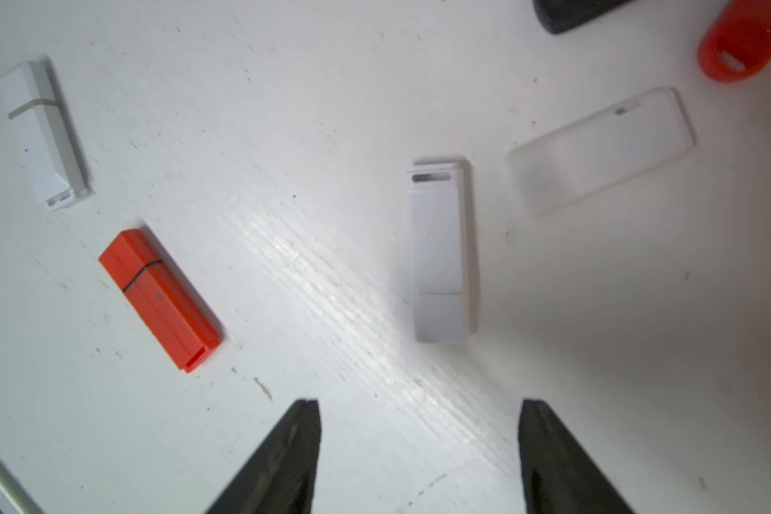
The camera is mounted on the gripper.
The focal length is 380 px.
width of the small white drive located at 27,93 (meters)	0.019
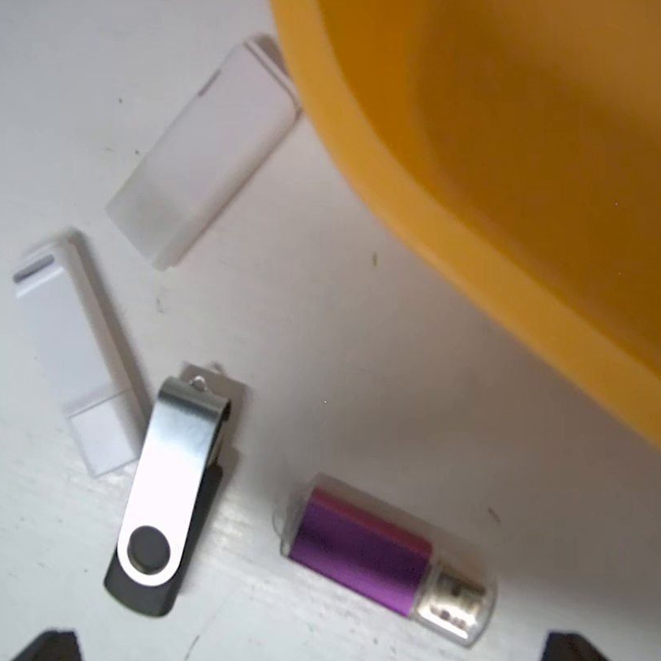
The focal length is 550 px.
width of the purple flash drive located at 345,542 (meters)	0.017
